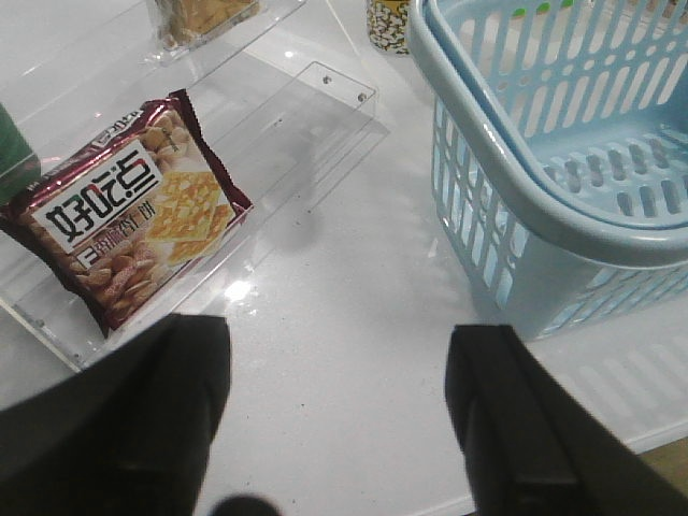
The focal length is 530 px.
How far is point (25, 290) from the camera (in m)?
0.427
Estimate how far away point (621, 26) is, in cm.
42.0
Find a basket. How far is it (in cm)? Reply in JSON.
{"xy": [560, 155], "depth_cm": 48.4}
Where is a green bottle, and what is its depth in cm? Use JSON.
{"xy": [19, 163], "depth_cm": 33.3}
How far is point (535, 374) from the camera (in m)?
0.093
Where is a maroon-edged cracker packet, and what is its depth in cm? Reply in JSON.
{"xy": [144, 203], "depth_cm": 36.3}
